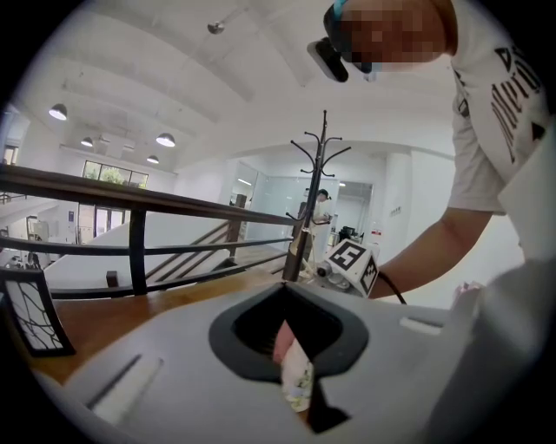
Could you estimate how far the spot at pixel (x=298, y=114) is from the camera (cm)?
186.7cm
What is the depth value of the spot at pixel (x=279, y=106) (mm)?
2106mm
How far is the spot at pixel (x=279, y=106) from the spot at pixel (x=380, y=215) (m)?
3.273m
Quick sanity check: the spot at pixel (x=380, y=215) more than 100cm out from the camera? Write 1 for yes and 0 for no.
1
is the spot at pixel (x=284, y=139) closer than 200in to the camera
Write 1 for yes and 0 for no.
1
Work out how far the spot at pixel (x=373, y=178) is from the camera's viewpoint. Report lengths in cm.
284.1cm
